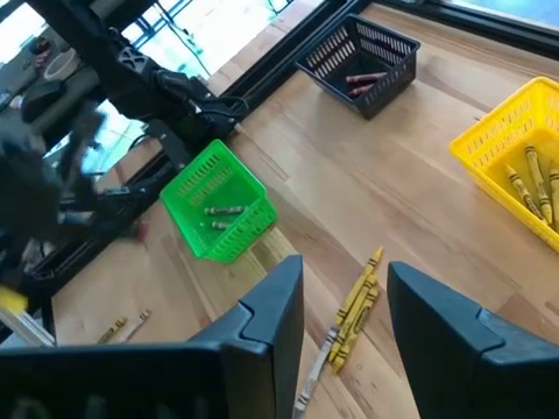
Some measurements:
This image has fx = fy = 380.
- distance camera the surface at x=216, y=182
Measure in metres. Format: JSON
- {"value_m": 0.566}
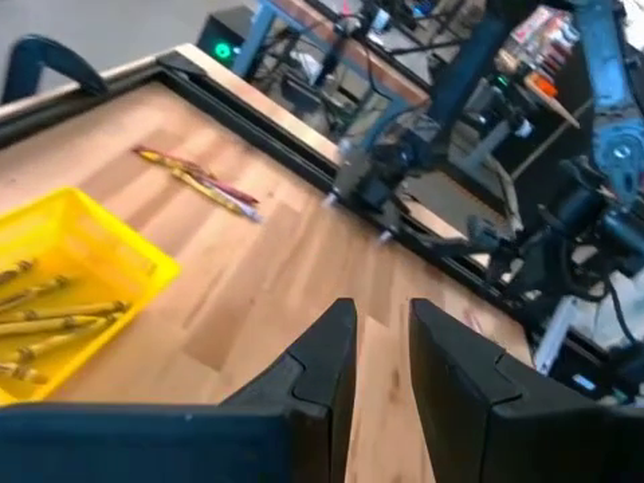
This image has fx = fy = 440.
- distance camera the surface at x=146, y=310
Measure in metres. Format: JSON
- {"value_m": 0.386}
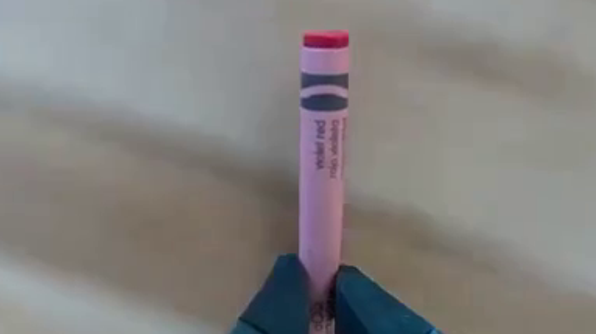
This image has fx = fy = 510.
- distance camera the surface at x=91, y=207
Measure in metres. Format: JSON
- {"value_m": 0.113}
